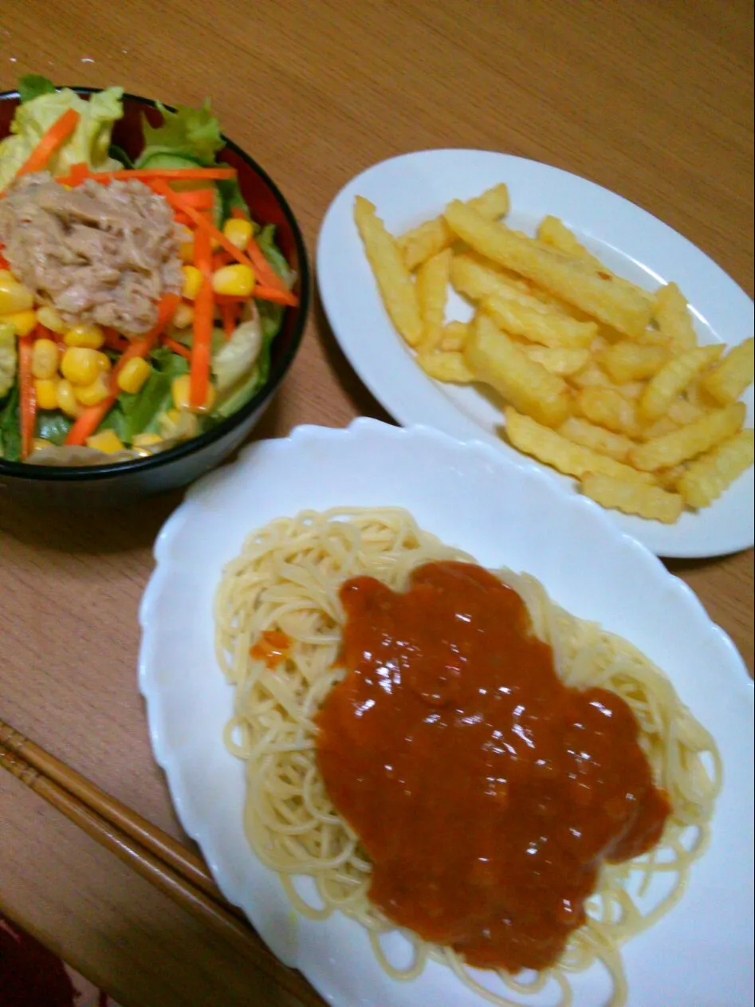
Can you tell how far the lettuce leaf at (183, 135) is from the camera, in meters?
It's 0.270 meters away.
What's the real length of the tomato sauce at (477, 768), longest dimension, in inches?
About 4.8 inches.
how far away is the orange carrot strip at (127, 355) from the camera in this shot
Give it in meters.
It's 0.255 meters away.
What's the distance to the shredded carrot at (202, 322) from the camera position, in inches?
It's roughly 10.2 inches from the lens.
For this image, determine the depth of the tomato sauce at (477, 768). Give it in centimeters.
About 26.6 centimeters from the camera.
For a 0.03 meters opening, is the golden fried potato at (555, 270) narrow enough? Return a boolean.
true
